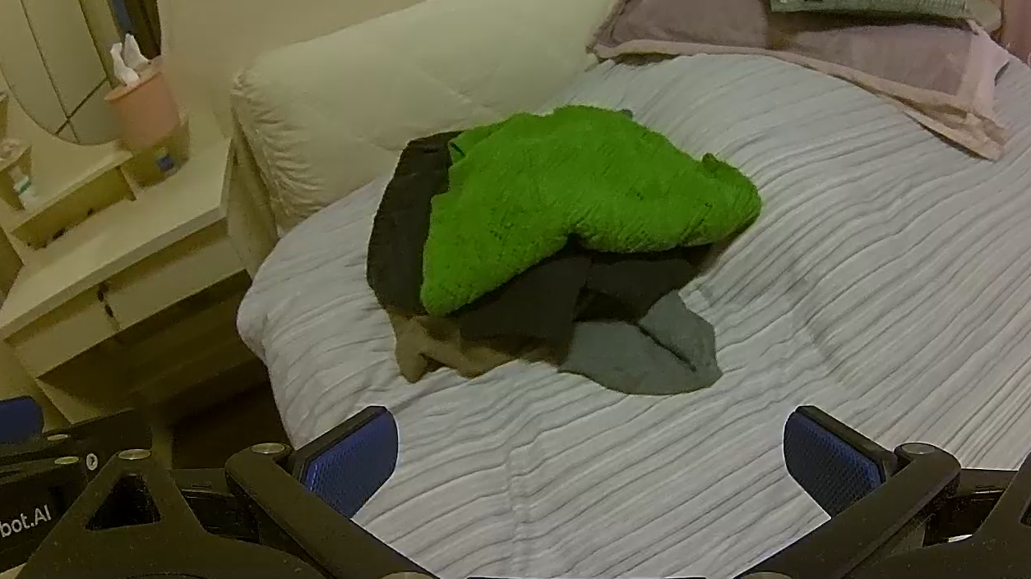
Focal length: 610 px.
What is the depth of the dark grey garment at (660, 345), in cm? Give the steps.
Actual size ≈ 16.3 cm
Edges: (566, 371), (713, 332)
Size in pixels = √((713 - 566)² + (371 - 332)²) = 152 px
Distance from the camera = focal length × actual size / size in pixels = 610 × 16.3 / 152 = 65.4 cm
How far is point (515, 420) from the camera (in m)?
0.605
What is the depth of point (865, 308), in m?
0.630
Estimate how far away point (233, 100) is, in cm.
105.6
